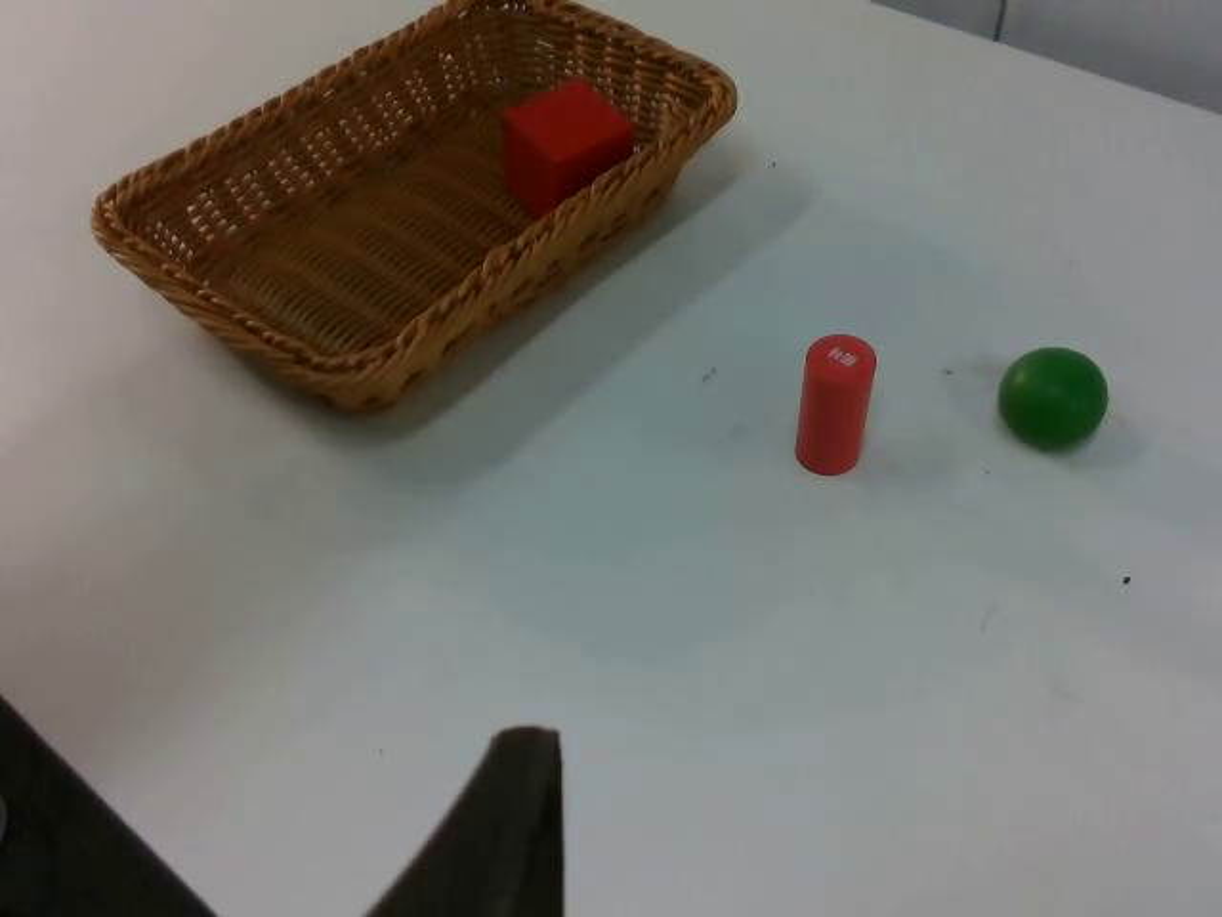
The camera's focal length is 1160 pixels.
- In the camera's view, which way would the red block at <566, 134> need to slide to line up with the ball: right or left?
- right
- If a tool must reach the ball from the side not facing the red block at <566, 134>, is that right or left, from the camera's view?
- right
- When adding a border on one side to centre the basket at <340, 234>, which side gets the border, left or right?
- left
